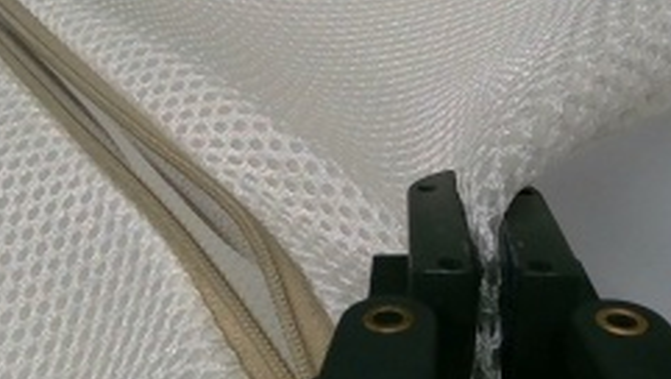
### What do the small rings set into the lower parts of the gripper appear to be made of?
Brass-coloured metal

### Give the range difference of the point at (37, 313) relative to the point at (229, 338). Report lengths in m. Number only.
0.026

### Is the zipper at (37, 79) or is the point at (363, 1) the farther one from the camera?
point at (363, 1)

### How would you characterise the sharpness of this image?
The image is somewhat soft and lacks fine detail.

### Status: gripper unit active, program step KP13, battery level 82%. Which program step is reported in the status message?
The reported program step is KP13.

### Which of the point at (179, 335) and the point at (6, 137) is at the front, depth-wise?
point at (179, 335)

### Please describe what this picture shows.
The picture shows the two dark jaws of a gripper pinching a fold of white mesh fabric, with a partly open beige-edged zipper to the left.

